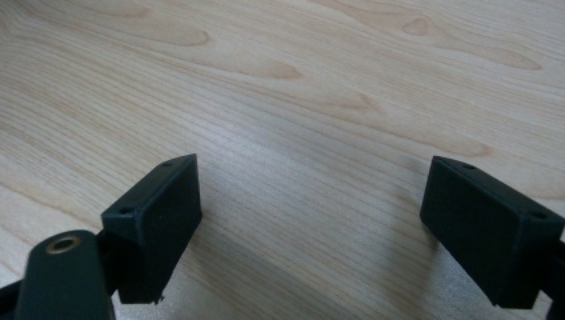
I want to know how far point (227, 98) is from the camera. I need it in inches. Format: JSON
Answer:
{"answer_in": 5.0}
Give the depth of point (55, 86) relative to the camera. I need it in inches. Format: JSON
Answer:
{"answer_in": 5.2}
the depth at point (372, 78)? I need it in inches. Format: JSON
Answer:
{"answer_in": 5.2}
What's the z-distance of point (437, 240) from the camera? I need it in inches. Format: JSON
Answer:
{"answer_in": 3.9}
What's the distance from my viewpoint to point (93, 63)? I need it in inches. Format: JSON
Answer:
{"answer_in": 5.4}
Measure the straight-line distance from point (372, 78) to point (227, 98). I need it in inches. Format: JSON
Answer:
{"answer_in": 2.6}
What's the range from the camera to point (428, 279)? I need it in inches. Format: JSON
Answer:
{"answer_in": 3.7}
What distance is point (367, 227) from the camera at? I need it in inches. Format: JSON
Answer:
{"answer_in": 4.0}
